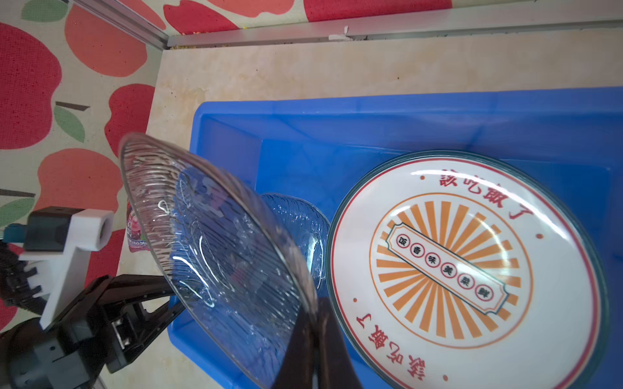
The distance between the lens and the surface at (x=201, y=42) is 44 centimeters.
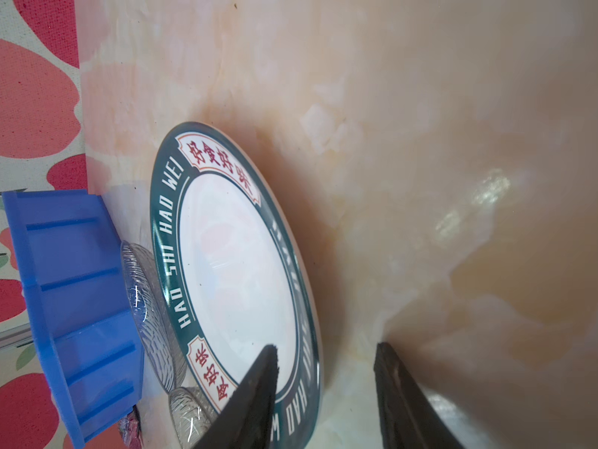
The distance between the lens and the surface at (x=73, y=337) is 30 centimeters.
